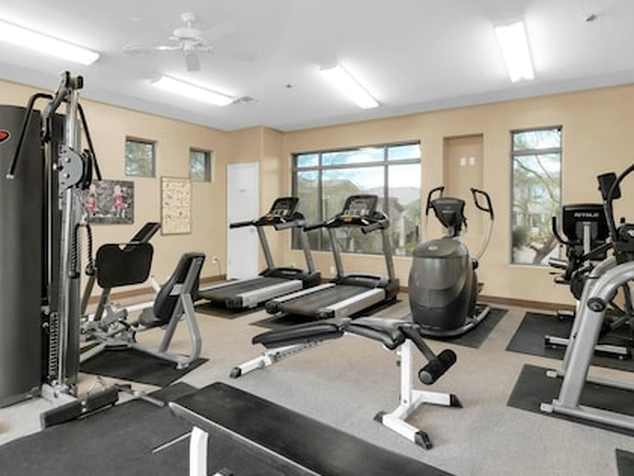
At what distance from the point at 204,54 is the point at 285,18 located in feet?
3.93

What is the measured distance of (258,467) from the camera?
7.32 ft

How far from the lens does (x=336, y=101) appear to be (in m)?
6.19

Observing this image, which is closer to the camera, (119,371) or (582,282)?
(119,371)

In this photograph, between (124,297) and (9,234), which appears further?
(124,297)

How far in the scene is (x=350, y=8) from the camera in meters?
3.44

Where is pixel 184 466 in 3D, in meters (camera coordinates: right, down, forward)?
(-0.70, 1.18, 2.21)

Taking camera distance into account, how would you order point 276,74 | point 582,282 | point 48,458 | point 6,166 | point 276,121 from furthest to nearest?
1. point 276,121
2. point 276,74
3. point 582,282
4. point 6,166
5. point 48,458

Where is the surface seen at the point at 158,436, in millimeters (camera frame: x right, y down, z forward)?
(-944, 1163, 2485)

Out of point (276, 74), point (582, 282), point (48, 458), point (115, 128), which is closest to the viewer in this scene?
point (48, 458)

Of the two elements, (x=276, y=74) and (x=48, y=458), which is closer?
(x=48, y=458)

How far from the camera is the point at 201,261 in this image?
356cm

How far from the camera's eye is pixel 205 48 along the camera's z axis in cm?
389

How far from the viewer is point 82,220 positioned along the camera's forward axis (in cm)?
282

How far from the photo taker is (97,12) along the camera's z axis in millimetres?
3274

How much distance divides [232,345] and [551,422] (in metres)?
2.62

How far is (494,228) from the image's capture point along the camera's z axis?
643 cm

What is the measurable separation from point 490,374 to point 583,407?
2.43 ft

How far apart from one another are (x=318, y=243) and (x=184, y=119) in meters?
3.35

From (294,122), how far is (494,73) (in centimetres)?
350

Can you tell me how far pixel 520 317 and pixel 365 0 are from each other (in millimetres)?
4258

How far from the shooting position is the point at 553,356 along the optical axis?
4.14 metres

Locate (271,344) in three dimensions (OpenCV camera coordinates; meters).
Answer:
(-0.31, 0.68, 2.77)
